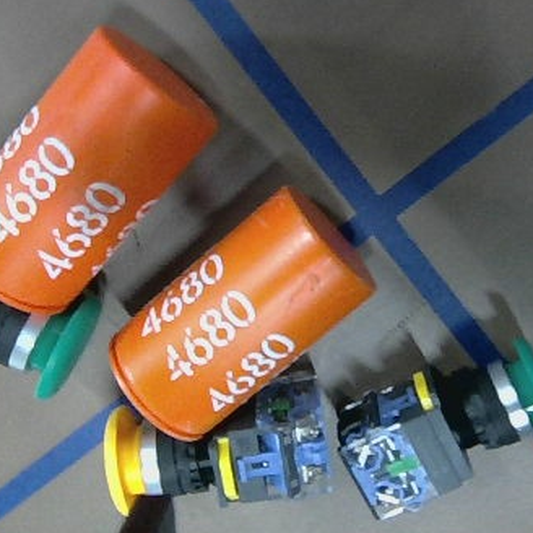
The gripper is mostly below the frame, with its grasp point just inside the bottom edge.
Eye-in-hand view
To aim the arm at the orange cylinder near [116, 129], jog it 7.0 centimetres left and 8.4 centimetres up.
